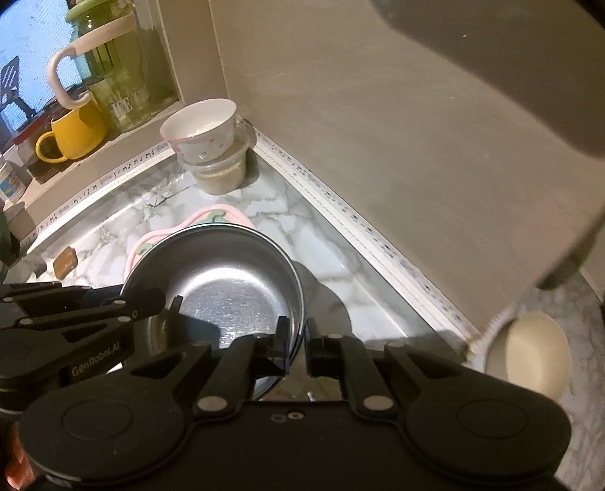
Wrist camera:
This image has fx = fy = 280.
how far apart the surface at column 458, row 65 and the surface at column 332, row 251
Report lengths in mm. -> 265
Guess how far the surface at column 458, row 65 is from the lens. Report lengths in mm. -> 109
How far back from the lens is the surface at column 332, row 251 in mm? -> 351
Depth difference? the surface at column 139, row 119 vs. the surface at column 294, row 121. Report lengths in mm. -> 62
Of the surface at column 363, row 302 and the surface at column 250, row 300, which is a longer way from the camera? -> surface at column 363, row 302
